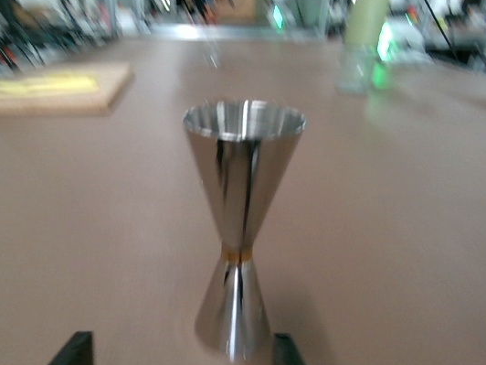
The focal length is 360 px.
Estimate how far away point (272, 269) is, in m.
0.23
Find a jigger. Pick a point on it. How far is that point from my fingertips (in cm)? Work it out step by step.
Where the fingertips would meet: at (183, 343), depth ≈ 16.4 cm
Jigger: at (244, 141), depth ≈ 11.6 cm
Forward = object depth - fingertip depth = 11.6 - 16.4 = -4.8 cm
Right of the fingertips ≈ 2.3 cm
Down from the fingertips ≈ -8.5 cm
Straight-line distance = sqrt(forward^2 + right^2 + down^2) = sqrt((-4.8)^2 + 2.3^2 + (-8.5)^2) = 10.0 cm
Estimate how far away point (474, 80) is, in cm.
82.7
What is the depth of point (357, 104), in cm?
62.1
